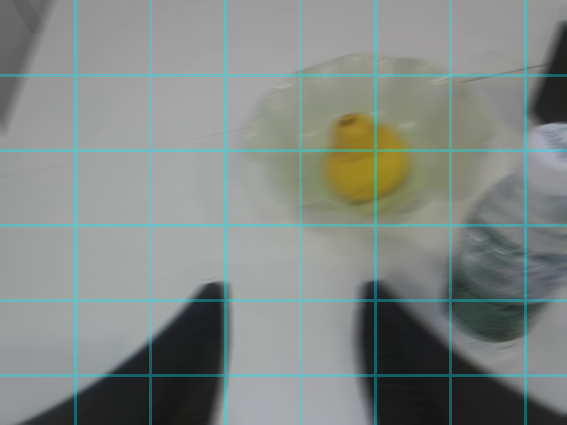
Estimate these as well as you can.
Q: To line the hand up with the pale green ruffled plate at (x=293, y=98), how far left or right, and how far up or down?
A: 0.4 cm right / 0.6 cm up
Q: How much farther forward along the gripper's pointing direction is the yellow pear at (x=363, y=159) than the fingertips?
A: 25.7 cm
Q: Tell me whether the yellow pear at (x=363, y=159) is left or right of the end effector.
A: Right
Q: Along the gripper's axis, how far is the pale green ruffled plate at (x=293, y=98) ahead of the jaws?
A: 36.4 cm
